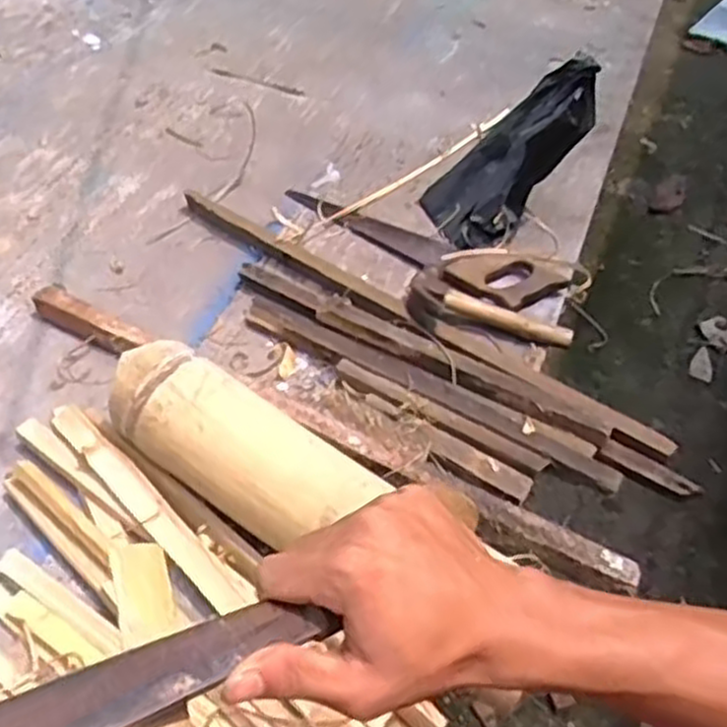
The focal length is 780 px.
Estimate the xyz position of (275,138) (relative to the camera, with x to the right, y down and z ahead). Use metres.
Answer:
(-0.137, -0.349, 1.196)

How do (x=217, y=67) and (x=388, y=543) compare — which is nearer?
(x=388, y=543)

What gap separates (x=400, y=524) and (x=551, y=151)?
791 mm

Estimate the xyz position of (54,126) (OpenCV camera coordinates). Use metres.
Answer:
(-0.485, -0.372, 1.217)

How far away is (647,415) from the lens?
5.995ft

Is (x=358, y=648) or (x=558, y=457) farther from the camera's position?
(x=558, y=457)

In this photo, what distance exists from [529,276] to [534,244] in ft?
0.22

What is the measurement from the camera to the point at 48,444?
84.8 centimetres

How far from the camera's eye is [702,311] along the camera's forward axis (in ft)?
6.48

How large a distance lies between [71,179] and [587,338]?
1.22 meters

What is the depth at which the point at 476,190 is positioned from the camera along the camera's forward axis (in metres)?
1.04

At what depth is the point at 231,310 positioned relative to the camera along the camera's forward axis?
99.5 centimetres

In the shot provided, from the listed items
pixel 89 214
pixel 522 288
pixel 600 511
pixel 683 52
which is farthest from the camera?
pixel 683 52

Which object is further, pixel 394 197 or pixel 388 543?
pixel 394 197

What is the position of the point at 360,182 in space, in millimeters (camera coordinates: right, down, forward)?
(-5, -268, 1143)

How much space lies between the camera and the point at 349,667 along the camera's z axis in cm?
32.9

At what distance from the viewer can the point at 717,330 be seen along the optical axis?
1.95 m

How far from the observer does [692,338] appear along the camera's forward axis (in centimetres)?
192.9

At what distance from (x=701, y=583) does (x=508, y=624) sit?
141.6 cm

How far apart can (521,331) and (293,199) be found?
39.0cm

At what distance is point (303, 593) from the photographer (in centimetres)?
34.1

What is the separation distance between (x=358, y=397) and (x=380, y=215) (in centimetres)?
33.4

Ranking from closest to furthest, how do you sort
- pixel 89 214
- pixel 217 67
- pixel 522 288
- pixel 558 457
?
pixel 558 457 < pixel 522 288 < pixel 89 214 < pixel 217 67
